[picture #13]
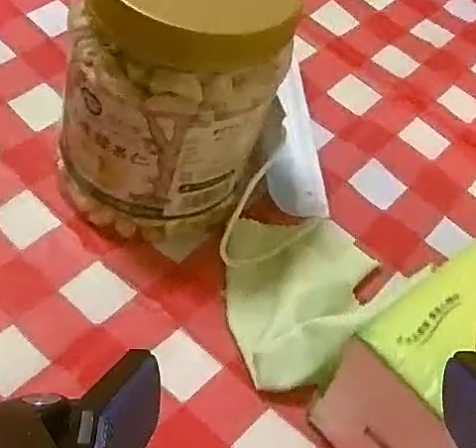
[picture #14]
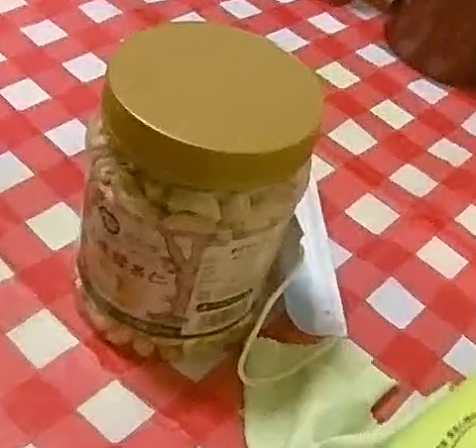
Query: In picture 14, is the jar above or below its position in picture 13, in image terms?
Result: below
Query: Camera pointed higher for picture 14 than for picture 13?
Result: yes
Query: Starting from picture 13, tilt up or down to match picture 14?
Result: up
